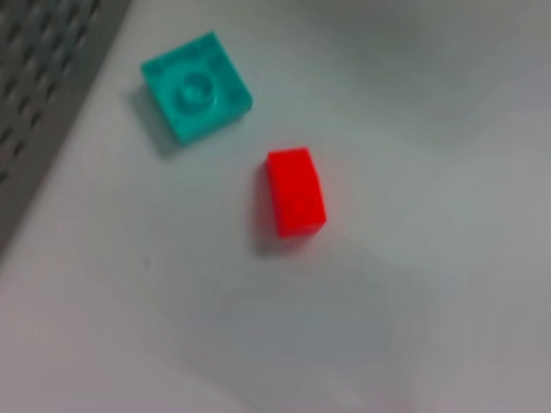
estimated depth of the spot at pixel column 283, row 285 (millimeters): 195
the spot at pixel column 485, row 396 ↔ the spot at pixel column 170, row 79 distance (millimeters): 165
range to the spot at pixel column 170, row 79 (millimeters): 200
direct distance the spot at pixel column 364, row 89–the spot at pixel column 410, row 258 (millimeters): 71
